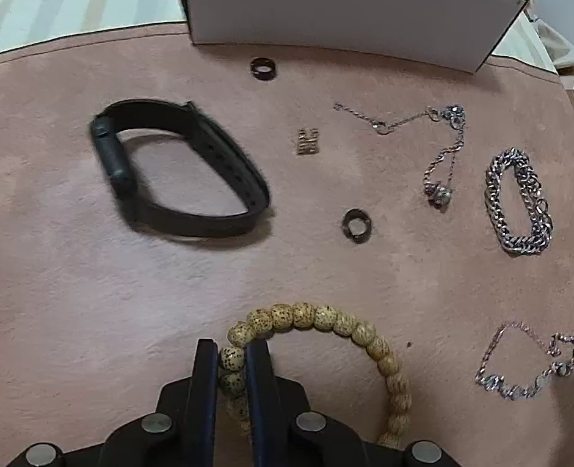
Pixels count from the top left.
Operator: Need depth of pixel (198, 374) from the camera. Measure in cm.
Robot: 9.5 cm
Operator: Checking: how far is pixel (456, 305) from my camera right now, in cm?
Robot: 15.7 cm
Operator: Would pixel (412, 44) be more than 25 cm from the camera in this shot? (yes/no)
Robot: no
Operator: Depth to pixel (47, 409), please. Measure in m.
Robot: 0.116 m
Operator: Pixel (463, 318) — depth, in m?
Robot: 0.156 m
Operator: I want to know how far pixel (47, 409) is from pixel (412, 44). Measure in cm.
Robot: 26.2 cm
